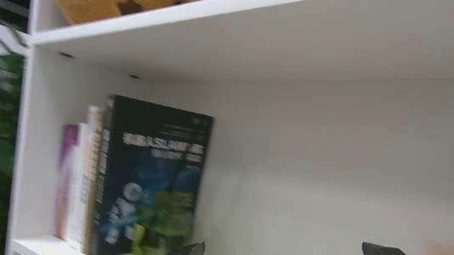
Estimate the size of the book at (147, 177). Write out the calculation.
Real size ≈ 25.2 cm
Opposite edges: (133, 252), (161, 106)
Size in the image = sqrt((161 - 133)^2 + (252 - 106)^2) = 149 px
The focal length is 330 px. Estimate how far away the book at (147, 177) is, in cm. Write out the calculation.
Distance from the camera = focal length * real size / size in the image = 330 * 25.2 / 149 = 55.8 cm
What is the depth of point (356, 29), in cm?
31.4
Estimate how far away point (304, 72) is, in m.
0.485
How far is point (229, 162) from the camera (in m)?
0.621
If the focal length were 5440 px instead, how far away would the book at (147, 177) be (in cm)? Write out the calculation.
Distance from the camera = focal length * real size / size in the image = 5440 * 25.2 / 149 = 920.1 cm
